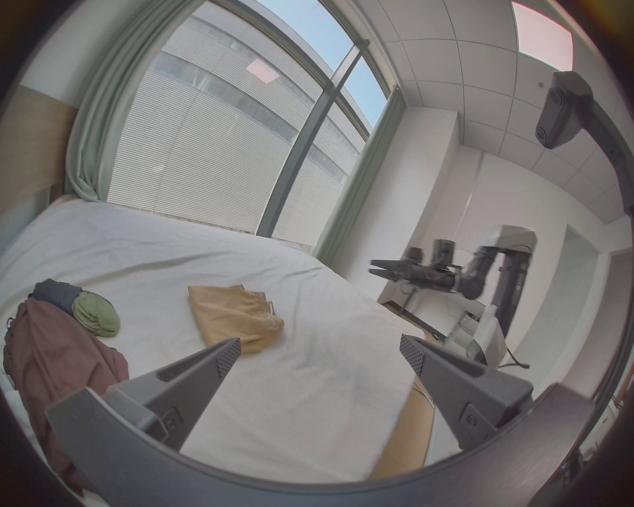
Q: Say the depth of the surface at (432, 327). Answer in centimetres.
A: About 211.1 centimetres
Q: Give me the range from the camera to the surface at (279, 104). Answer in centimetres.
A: About 115.4 centimetres
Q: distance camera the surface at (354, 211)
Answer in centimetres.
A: About 213.4 centimetres
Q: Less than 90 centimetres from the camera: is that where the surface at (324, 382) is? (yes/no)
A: Yes
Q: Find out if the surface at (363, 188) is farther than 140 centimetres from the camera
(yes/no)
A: Yes
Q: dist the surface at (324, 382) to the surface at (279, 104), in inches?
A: About 71.9 inches
